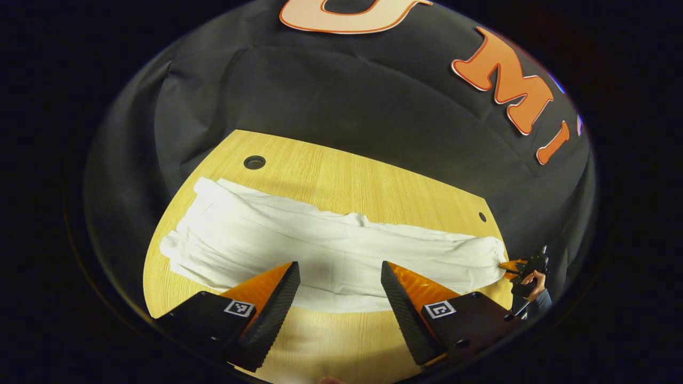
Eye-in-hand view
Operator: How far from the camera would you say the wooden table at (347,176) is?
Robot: It's roughly 47.7 cm from the lens.
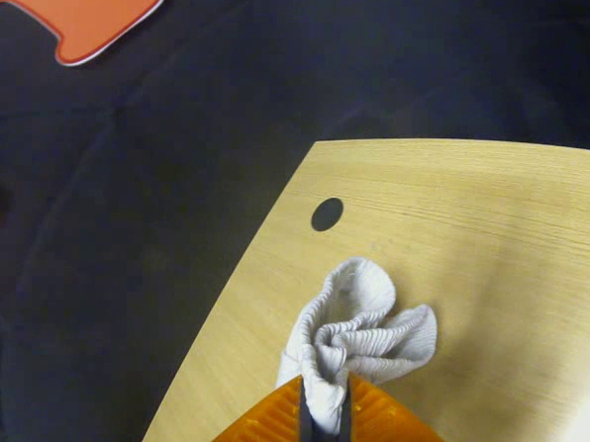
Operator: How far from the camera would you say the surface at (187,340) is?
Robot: It's roughly 51.6 cm from the lens.
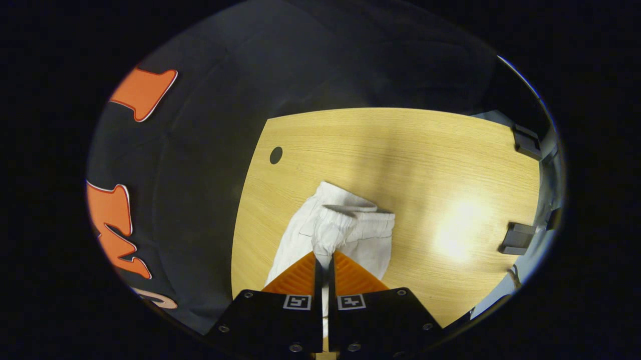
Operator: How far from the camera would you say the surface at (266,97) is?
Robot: It's roughly 40.4 cm from the lens.
